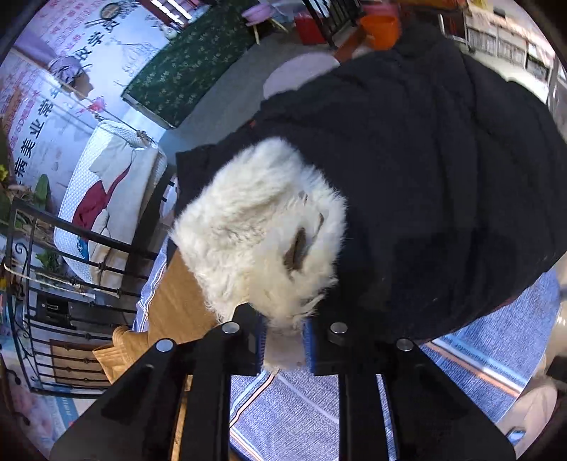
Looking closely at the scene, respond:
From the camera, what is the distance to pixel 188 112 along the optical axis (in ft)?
5.777

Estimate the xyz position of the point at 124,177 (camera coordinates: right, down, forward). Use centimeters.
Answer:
(-110.3, -38.0, 120.7)

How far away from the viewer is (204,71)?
62.66 inches

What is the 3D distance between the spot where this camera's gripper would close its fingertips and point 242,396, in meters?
0.344

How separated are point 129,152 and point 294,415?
1693 mm

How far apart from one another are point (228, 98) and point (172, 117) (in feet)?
1.938

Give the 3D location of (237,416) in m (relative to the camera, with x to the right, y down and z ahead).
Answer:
(-0.088, 0.364, 0.312)

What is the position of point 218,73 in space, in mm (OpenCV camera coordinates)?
(-633, -1579, 1688)

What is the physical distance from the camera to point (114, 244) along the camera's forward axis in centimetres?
75.3

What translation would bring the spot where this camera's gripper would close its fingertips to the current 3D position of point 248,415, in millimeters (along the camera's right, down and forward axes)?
(-65, 311, 175)

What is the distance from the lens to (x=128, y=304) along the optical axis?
115.4 centimetres

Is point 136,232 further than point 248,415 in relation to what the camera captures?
Yes

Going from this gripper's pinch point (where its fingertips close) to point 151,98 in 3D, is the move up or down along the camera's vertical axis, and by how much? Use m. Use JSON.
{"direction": "up", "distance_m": 1.230}

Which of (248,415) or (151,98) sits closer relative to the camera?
(248,415)

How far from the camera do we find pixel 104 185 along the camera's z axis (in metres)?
1.146

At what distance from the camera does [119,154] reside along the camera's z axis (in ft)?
3.869

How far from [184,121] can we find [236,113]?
32.09 inches

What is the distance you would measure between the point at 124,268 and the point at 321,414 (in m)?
1.369

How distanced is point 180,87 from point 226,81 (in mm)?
453

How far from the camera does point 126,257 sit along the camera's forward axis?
3.589ft

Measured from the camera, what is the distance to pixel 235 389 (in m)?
0.335

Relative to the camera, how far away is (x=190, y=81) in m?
1.572

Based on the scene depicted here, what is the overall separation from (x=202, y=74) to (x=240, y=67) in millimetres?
394
